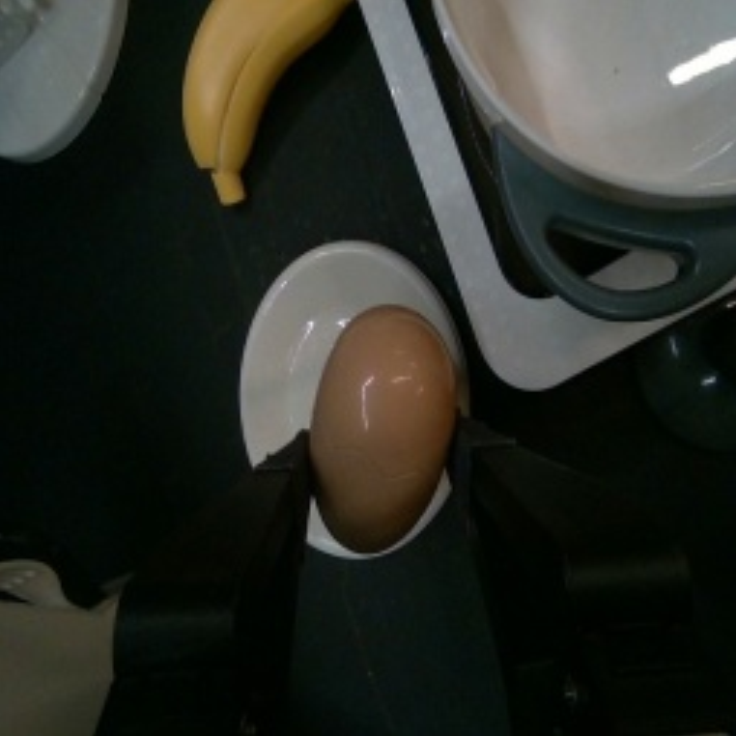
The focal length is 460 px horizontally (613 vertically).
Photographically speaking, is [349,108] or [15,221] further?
[15,221]

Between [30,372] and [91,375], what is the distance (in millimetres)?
43

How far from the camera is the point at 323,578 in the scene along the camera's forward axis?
0.204 metres

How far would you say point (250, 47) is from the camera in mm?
172

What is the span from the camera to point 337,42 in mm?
184

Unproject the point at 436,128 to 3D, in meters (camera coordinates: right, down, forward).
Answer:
(0.021, -0.056, 0.141)

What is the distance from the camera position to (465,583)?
0.615ft

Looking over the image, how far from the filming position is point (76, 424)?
0.239 m

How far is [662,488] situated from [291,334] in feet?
0.480

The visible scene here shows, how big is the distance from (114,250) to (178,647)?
0.644ft

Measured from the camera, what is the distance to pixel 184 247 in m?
0.211

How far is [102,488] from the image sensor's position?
0.236m

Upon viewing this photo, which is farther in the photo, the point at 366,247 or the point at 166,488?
the point at 166,488

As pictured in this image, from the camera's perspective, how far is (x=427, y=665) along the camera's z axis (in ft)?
0.636

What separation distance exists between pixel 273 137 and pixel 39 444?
184 millimetres

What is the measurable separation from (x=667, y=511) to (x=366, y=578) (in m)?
0.119

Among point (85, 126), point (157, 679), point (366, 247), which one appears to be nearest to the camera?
point (157, 679)

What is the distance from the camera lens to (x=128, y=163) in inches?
8.56

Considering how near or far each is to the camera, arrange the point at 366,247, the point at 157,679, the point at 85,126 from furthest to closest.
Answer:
the point at 85,126
the point at 366,247
the point at 157,679

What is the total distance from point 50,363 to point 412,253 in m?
0.199

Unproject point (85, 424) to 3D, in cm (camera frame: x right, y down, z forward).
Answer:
(-14.8, 2.2, 23.7)

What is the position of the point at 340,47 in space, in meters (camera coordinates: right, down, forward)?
(-0.011, -0.098, 0.184)
